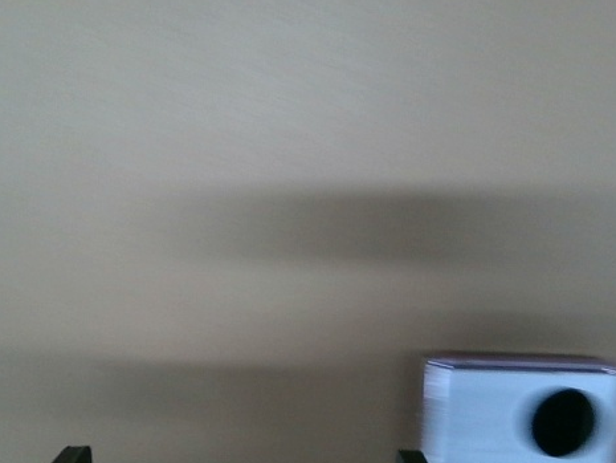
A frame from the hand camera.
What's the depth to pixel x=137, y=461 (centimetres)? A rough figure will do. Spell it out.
Twenty-four centimetres
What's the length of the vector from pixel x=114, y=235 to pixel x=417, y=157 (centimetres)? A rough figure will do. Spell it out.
Thirteen centimetres
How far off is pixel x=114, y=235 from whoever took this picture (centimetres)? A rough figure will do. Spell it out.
Twenty-two centimetres
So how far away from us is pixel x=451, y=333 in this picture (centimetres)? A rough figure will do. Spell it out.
Twenty-two centimetres
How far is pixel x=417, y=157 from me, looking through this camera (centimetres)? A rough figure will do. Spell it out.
Twenty-one centimetres
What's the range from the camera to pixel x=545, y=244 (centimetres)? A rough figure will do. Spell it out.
Twenty-one centimetres
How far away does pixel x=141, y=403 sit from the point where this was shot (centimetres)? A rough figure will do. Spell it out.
Twenty-four centimetres
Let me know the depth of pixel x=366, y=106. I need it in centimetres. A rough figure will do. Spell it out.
Twenty-one centimetres
